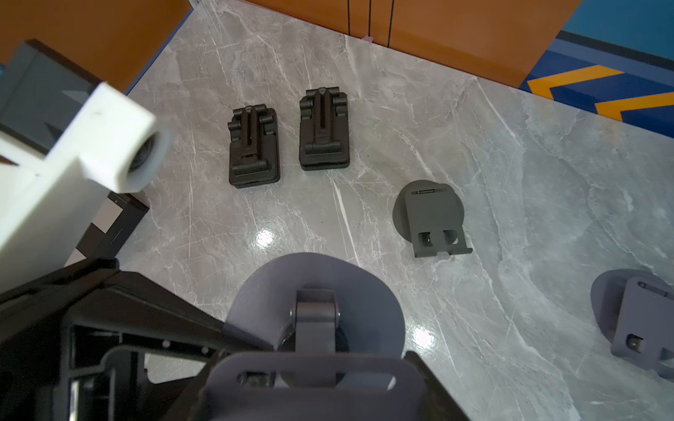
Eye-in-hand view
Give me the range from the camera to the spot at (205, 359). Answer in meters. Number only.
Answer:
0.11
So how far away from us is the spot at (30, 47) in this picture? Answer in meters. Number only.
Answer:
0.09
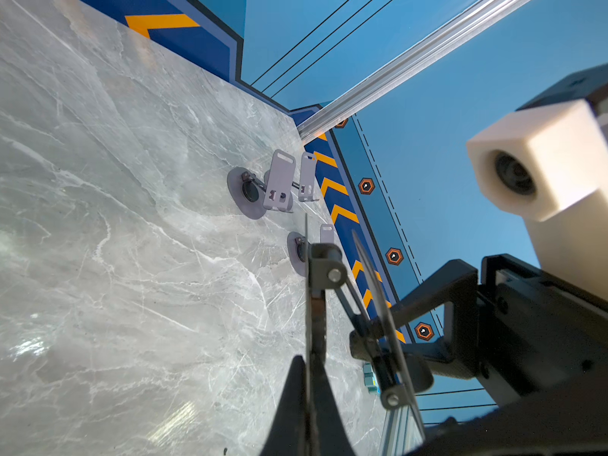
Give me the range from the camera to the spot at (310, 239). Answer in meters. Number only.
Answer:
0.53
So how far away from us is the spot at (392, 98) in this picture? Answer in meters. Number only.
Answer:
0.66
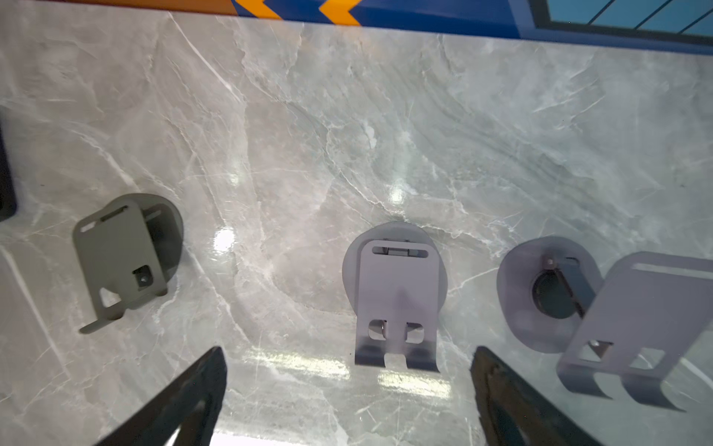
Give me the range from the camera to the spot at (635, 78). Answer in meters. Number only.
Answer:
0.22
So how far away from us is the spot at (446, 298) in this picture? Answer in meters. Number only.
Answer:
0.21
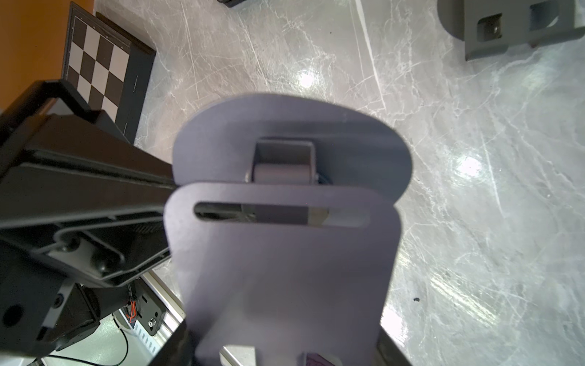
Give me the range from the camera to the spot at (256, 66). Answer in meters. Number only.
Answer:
0.29
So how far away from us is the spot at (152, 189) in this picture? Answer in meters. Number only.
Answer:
0.09
